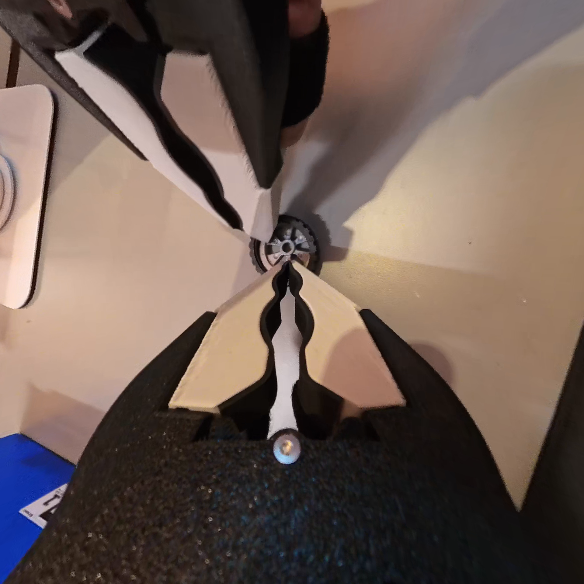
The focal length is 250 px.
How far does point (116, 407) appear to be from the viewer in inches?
2.49

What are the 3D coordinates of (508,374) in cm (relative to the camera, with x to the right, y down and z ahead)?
(10.6, 4.1, 12.0)

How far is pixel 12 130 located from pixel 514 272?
453mm

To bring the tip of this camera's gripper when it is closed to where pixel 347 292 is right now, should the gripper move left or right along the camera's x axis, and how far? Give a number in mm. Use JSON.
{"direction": "right", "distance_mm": 33}

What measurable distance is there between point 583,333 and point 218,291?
7.73 inches

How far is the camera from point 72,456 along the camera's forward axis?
0.228 metres

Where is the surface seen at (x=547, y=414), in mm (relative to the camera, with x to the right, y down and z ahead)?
(120, 58, 115)

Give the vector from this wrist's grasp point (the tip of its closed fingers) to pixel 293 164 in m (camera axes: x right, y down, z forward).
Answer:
(0.001, -0.067, 0.007)

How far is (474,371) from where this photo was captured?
0.125 m

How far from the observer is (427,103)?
133 millimetres

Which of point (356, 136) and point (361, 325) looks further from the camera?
point (356, 136)

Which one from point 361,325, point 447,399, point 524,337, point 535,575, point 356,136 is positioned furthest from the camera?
point 356,136

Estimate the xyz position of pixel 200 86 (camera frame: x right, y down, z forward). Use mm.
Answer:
(-23, -52, 62)

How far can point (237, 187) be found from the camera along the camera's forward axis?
98mm

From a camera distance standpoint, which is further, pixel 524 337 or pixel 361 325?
pixel 524 337

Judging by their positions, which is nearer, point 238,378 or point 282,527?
point 282,527

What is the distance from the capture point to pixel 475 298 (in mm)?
125

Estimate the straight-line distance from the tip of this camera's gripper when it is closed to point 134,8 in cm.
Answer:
11.4

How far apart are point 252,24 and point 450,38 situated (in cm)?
14.8

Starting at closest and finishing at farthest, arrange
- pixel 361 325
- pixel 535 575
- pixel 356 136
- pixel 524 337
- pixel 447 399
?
1. pixel 535 575
2. pixel 447 399
3. pixel 361 325
4. pixel 524 337
5. pixel 356 136

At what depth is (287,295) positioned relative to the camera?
0.524 feet

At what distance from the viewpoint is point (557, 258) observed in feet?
0.375

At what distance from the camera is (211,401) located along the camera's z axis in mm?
64

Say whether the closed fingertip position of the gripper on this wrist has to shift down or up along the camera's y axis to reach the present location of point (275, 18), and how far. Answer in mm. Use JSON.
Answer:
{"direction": "up", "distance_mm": 41}

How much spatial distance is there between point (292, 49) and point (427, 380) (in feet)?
0.336

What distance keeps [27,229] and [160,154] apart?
25.8cm

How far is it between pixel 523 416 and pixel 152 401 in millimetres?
161
